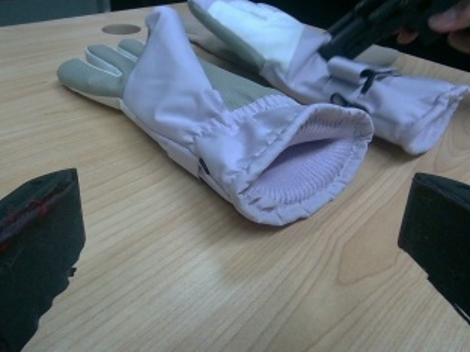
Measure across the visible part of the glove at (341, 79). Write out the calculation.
Actual size ~ 22.1 cm
Edge pixels: (200, 22), (447, 123)
Size in the image = sqrt((447 - 200)**2 + (123 - 22)**2) = 267 px
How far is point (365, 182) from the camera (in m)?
0.205
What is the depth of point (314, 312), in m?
0.135
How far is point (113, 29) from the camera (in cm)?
42.8
